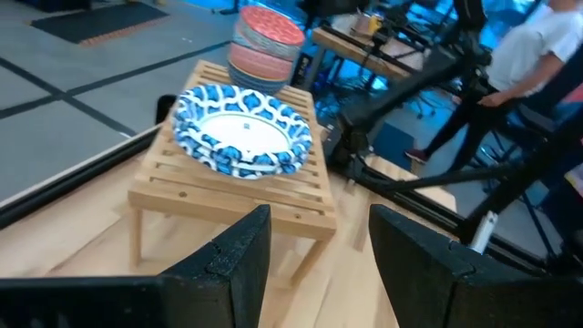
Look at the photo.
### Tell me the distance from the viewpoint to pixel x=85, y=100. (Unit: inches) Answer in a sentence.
The picture puts pixel x=85, y=100 at a depth of 82.5 inches.

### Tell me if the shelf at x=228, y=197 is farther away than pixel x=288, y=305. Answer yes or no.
No.

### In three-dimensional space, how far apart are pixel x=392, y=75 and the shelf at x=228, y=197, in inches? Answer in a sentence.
A string stretched from pixel x=392, y=75 to the shelf at x=228, y=197 would measure 76.8 inches.

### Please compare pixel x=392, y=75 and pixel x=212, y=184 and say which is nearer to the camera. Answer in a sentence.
Depth-wise, of pixel x=392, y=75 and pixel x=212, y=184, the nearer is pixel x=212, y=184.

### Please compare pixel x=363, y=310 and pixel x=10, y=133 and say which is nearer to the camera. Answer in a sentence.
Between pixel x=363, y=310 and pixel x=10, y=133, the one closer to the camera is pixel x=363, y=310.

